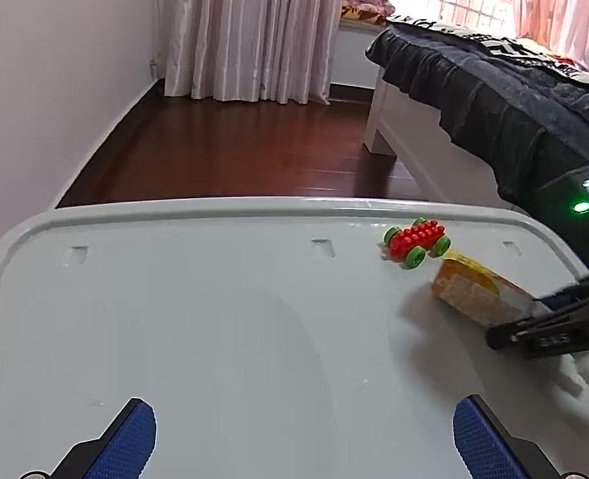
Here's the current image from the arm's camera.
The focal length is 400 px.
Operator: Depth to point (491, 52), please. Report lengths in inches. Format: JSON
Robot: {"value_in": 31}
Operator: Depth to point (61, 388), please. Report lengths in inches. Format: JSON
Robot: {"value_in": 8}
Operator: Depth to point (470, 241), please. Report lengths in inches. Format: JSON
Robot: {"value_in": 16}
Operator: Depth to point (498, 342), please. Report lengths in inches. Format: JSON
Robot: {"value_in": 11}
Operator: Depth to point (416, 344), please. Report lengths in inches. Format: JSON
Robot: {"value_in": 11}
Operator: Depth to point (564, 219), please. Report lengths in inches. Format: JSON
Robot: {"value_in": 8}
